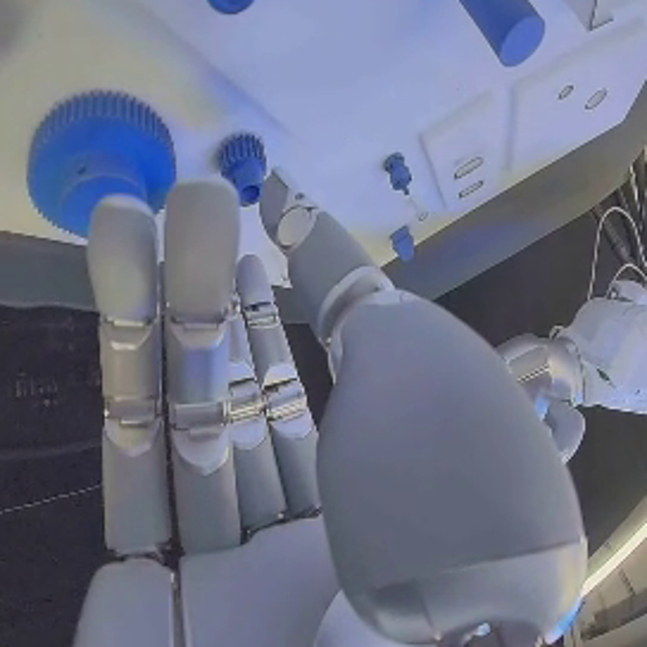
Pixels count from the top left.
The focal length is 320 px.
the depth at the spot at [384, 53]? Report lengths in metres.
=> 0.112 m
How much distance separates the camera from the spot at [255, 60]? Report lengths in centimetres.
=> 9.5 cm
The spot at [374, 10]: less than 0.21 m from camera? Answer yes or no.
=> Yes
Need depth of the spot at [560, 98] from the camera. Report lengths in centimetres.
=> 16.8 cm
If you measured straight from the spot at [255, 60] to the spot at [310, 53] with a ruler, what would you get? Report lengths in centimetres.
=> 2.0 cm
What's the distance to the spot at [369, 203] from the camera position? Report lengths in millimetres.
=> 240 mm
